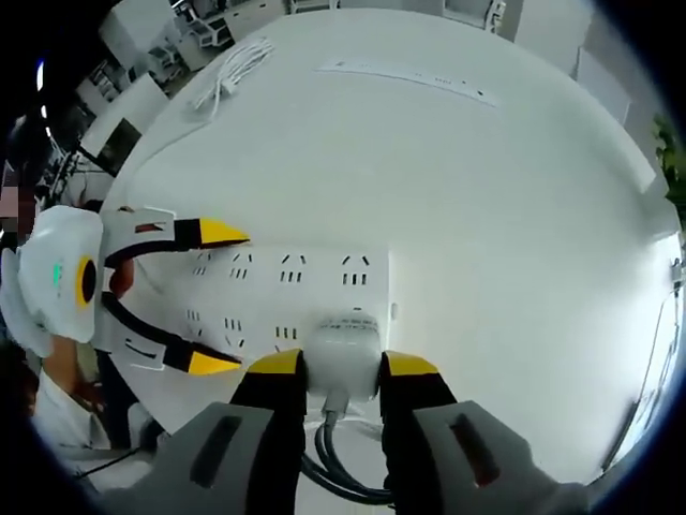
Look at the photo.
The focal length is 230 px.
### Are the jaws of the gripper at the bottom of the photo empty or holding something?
Holding something

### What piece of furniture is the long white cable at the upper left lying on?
The white table

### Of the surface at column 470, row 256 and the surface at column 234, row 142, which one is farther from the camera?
the surface at column 234, row 142

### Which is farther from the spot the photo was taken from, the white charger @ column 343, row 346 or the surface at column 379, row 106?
the surface at column 379, row 106

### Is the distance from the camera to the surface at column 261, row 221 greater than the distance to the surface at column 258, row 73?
no

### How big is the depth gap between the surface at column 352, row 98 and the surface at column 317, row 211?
42 millimeters

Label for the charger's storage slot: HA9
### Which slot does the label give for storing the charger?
The charger should go in slot HA9.

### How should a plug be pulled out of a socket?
Grip the plug body, not the cable

